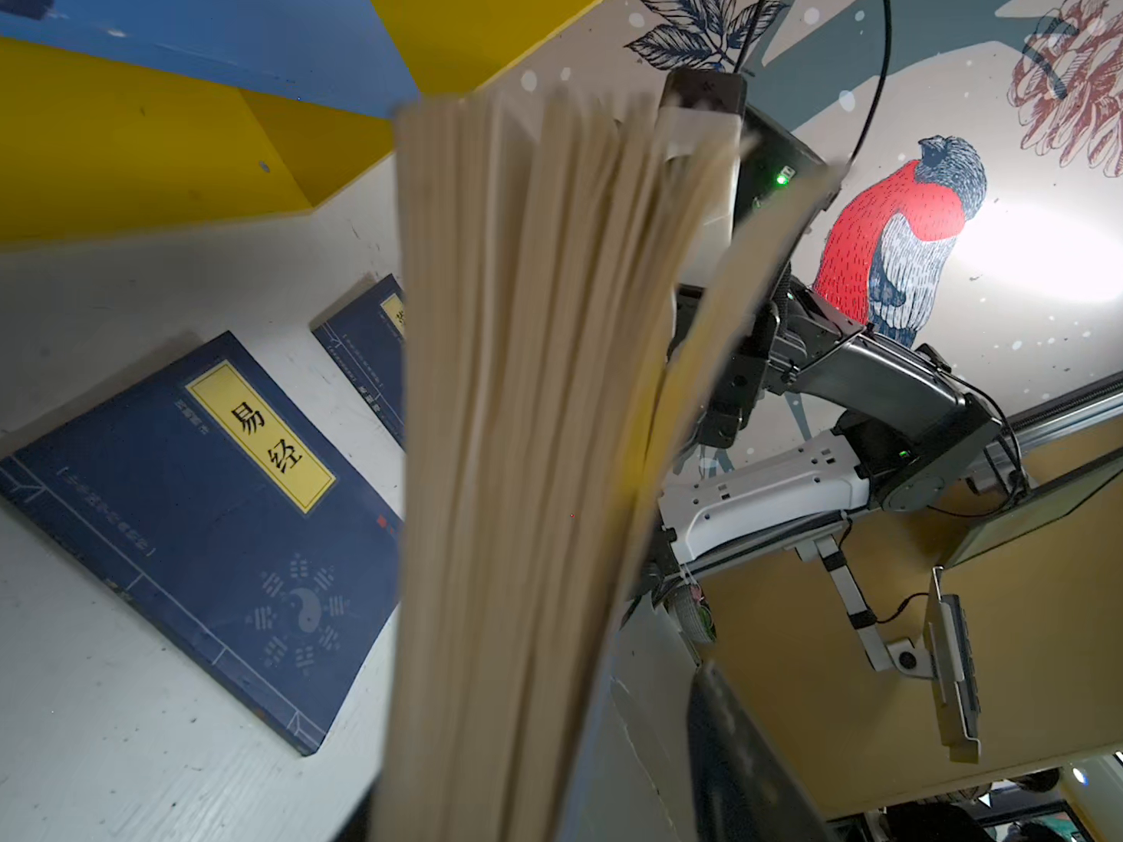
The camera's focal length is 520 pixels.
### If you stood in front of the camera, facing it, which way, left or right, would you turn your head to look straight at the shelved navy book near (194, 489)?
right

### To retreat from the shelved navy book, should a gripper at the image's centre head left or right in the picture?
right

